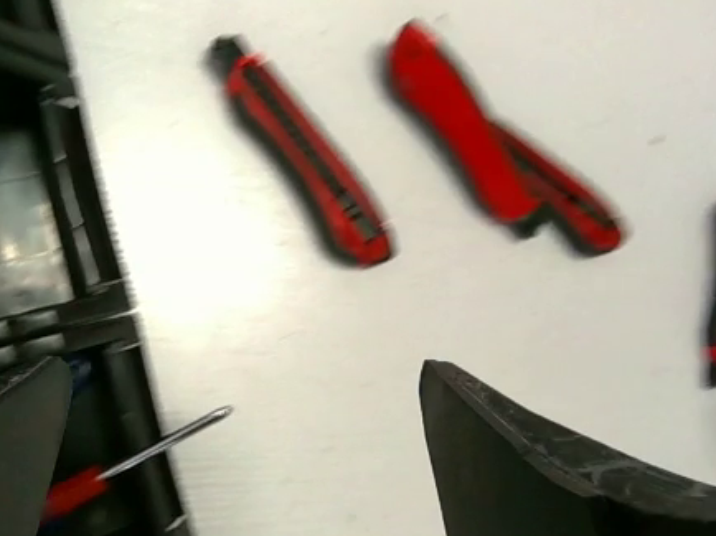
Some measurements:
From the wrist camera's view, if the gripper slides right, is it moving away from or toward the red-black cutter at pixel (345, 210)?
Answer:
toward
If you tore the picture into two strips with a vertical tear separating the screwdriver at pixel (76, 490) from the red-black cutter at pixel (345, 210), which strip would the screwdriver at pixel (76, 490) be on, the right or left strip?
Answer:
left
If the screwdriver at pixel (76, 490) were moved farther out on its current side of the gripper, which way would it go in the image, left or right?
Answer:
left
